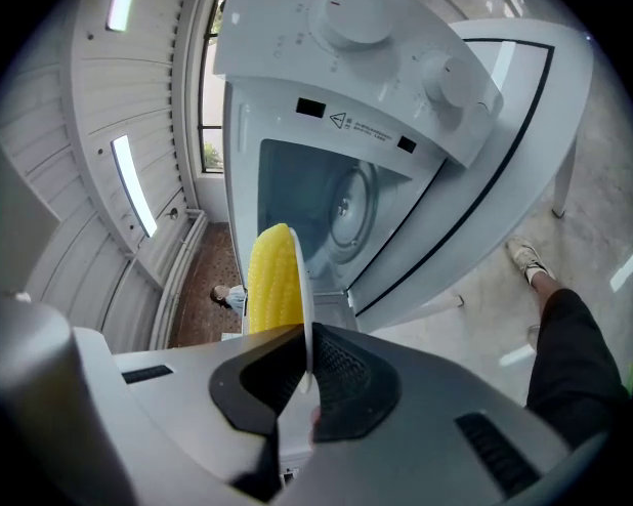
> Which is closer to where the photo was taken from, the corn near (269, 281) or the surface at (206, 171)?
The corn near (269, 281).
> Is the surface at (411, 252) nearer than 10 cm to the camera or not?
No.
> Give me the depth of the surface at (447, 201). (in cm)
Roughly 16.2 cm.
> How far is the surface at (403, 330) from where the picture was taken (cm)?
Roughly 106.6 cm.
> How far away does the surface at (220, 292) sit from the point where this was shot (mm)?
Roughly 1436 mm.
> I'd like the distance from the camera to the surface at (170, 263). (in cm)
Roughly 231.8 cm.
